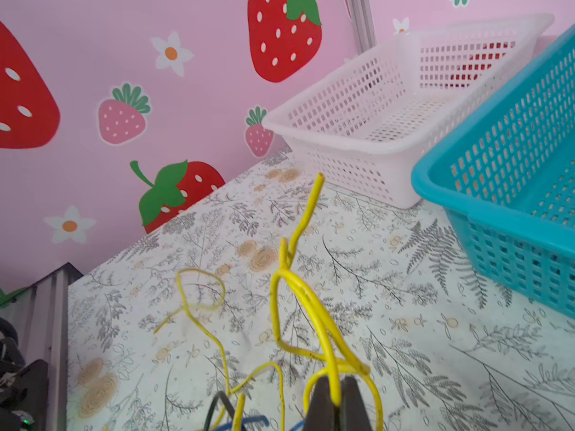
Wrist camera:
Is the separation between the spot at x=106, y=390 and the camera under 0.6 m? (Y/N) Y
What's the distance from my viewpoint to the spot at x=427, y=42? Maybe 51.4 cm.
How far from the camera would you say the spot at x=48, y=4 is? Its depth is about 47.7 cm.
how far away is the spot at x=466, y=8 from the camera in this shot The depth is 50.0 cm.
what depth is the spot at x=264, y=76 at The spot at x=264, y=76 sits about 64.2 cm away.
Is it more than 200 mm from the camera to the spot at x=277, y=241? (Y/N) Y
